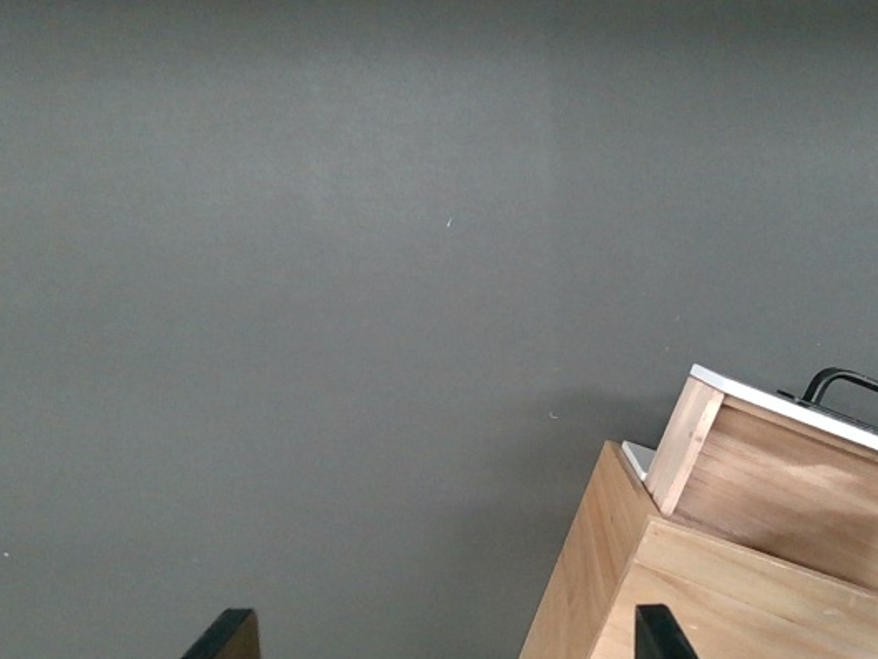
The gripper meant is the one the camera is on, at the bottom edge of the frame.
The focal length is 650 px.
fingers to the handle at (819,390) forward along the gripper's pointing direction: 0.299 meters
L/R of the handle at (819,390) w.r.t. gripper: right
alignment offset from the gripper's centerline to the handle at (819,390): 0.245 meters to the right, 0.047 meters up
